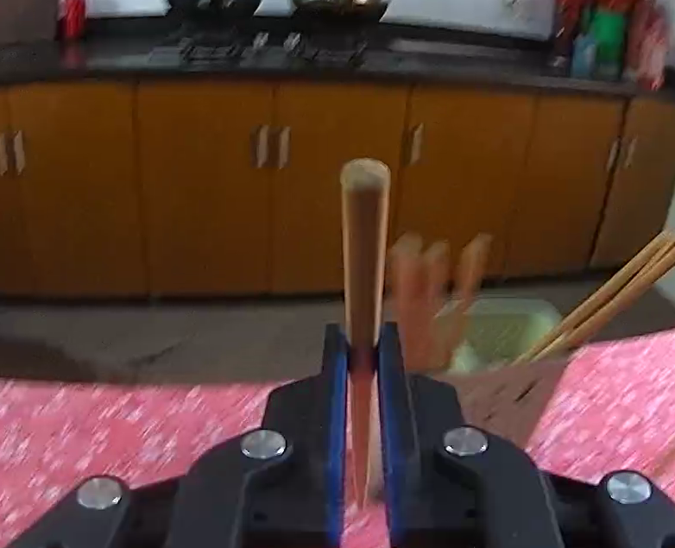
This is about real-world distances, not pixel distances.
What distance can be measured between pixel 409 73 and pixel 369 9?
27.6cm

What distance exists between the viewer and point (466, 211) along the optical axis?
1639mm

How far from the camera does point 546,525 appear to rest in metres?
0.064

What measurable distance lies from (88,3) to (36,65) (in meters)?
0.508

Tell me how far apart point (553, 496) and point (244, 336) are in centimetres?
151.7

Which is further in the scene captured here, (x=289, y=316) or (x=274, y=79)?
(x=289, y=316)

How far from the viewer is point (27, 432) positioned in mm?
392

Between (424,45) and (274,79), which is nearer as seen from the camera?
(274,79)

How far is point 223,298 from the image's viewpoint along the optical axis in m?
1.705

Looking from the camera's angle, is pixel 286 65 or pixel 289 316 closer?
pixel 286 65

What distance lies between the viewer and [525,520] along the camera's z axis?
6.5 cm

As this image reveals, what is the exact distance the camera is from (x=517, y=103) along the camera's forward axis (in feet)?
4.853

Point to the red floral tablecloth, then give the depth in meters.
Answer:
(20, 476), 0.351 meters

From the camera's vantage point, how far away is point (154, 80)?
125.6cm

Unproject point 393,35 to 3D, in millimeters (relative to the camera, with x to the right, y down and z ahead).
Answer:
(205, -888, 1840)

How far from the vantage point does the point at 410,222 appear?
1621 millimetres

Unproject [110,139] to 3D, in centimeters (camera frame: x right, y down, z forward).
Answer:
(-61.7, -34.9, 131.0)

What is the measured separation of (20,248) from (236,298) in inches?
28.25
